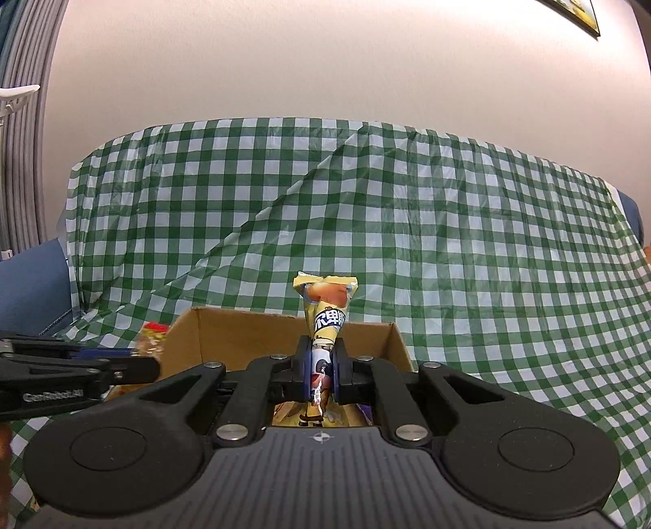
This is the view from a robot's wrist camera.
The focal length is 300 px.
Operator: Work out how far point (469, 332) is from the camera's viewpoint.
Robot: 537 mm
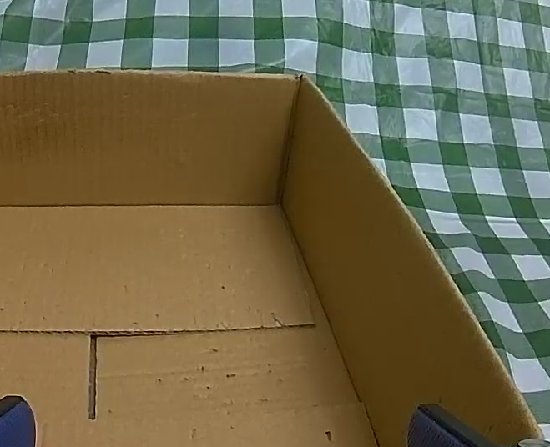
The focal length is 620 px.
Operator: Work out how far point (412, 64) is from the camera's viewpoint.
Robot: 610 mm
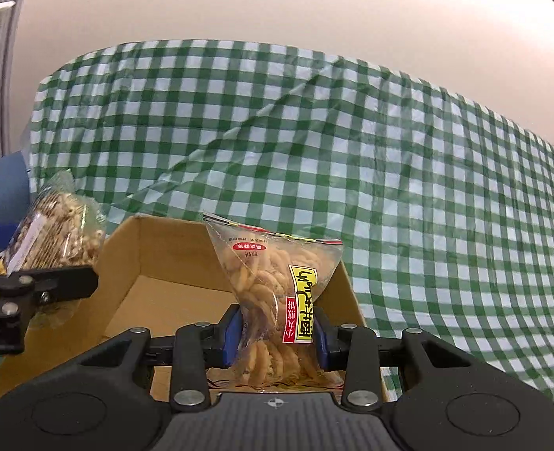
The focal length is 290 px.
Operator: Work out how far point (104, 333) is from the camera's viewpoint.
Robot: 289 mm
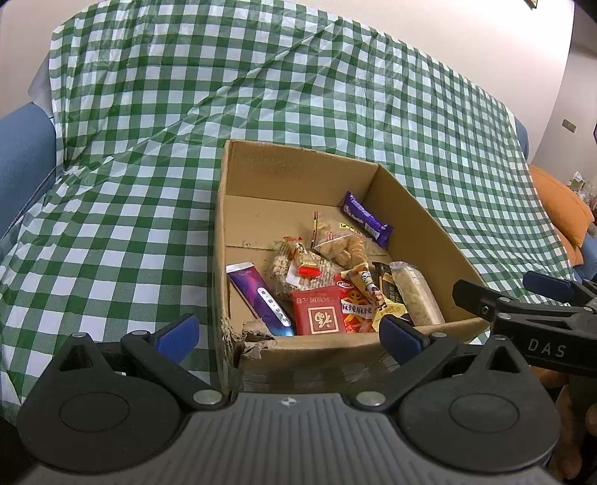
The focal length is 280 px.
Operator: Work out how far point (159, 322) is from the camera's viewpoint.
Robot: 286 mm
